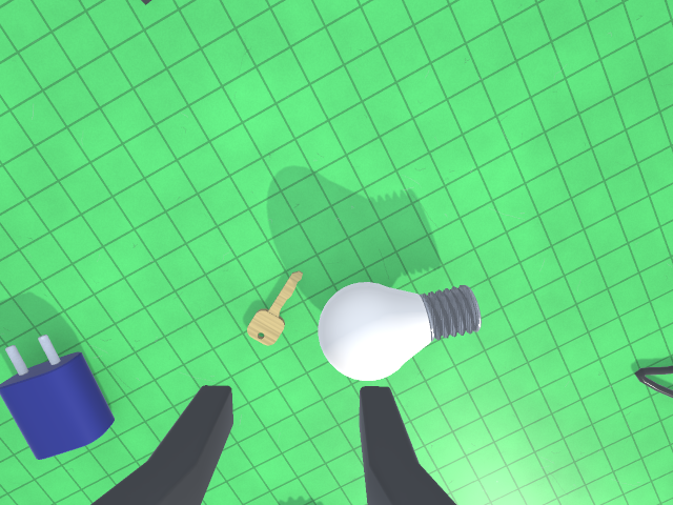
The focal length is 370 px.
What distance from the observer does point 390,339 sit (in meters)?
0.173

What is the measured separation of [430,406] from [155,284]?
18.2 cm

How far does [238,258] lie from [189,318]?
0.152ft

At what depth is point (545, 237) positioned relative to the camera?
0.711 ft

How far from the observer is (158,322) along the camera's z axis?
0.218 meters

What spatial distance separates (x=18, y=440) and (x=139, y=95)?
0.220m

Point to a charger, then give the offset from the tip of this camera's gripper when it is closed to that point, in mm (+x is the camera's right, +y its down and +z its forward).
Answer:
(56,402), offset (-137, 35, 90)

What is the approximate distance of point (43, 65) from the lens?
7.47 inches

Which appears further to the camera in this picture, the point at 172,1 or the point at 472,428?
the point at 472,428

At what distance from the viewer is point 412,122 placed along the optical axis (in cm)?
20.2

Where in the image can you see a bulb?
[390,325]

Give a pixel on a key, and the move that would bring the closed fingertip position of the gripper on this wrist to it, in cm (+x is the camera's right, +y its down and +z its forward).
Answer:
(271, 316), offset (-2.6, -0.8, 10.8)

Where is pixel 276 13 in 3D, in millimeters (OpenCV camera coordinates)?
(-31, -121, 189)

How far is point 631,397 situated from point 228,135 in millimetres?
294

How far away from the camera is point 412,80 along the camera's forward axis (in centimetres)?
19.8

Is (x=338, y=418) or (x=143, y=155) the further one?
(x=338, y=418)

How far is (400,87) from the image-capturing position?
198 millimetres

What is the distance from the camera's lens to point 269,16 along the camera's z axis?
189mm

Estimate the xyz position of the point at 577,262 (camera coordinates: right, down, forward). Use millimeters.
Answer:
(142, 6, 220)

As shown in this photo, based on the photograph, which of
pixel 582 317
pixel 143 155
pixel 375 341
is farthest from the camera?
pixel 582 317
